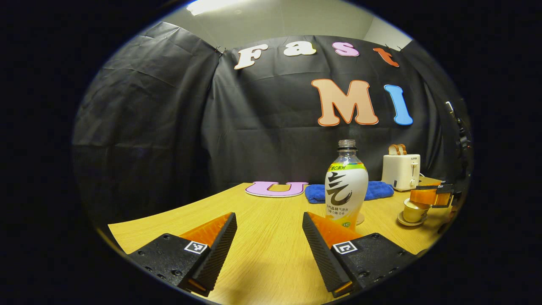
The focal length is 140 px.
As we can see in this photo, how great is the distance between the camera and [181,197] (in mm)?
589

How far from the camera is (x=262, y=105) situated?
736 millimetres

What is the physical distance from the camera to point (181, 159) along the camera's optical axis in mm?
616

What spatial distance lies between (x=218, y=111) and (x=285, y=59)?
59.1cm

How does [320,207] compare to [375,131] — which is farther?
[375,131]

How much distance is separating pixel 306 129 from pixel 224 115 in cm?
49.4

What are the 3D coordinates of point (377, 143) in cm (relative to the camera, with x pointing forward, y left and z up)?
(55.3, -55.4, 7.3)

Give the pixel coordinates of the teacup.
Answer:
(412, 211)

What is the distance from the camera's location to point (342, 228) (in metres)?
0.095

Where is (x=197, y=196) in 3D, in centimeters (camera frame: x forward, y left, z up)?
(68.5, 44.3, -27.7)

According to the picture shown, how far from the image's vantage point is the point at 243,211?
371 mm

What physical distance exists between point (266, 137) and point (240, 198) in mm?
396

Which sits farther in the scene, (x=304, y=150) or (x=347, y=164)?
(x=304, y=150)

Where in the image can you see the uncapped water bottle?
(346, 186)

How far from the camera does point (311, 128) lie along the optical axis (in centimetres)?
66.7

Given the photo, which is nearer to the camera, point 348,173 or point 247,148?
point 348,173

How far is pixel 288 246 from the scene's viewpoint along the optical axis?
0.197m

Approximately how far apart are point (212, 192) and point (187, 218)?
48.4cm

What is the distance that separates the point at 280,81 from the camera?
0.697 metres
